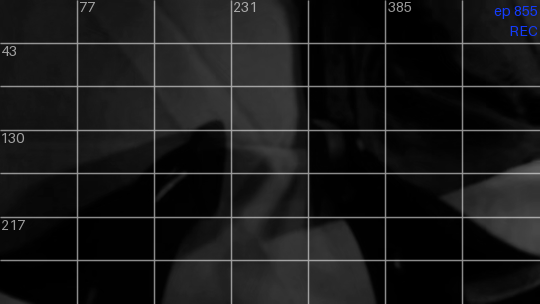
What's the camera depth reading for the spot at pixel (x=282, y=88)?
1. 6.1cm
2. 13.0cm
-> 2. 13.0cm
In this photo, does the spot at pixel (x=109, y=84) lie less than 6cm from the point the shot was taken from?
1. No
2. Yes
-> 1. No
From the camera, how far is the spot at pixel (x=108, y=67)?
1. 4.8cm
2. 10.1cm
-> 2. 10.1cm
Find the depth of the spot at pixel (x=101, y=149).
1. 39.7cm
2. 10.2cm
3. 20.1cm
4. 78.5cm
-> 2. 10.2cm
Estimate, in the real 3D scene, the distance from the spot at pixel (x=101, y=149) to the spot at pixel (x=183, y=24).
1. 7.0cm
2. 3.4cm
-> 1. 7.0cm
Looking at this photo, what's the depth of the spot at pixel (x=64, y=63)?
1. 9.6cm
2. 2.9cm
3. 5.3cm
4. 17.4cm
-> 1. 9.6cm
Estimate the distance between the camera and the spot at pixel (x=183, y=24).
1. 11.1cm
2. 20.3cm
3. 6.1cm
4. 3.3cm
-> 1. 11.1cm
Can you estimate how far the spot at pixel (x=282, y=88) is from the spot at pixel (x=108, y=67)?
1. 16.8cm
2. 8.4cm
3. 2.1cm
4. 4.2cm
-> 2. 8.4cm
